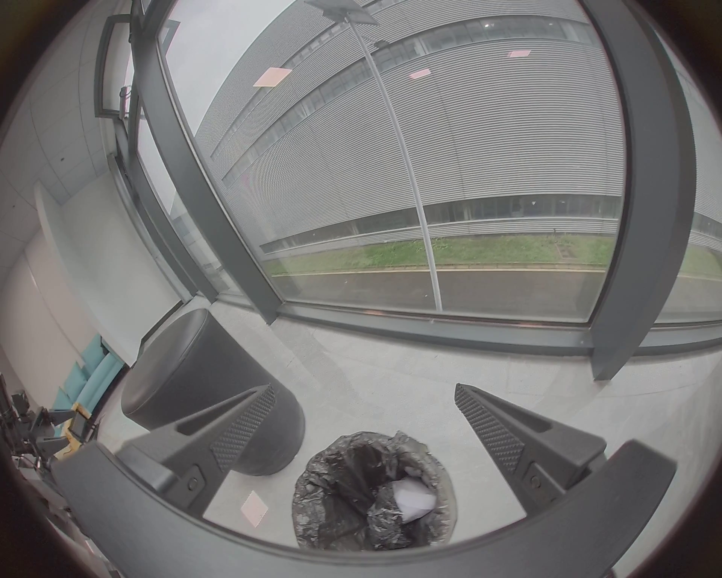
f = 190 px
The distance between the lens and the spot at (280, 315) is 1125mm.
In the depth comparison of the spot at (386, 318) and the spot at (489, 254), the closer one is the spot at (489, 254).
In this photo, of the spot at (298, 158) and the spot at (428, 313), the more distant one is the spot at (428, 313).
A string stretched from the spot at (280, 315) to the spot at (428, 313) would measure 860mm.
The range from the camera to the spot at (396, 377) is 579mm.
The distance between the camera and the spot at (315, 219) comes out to 623mm.
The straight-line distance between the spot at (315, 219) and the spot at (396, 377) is 572mm.
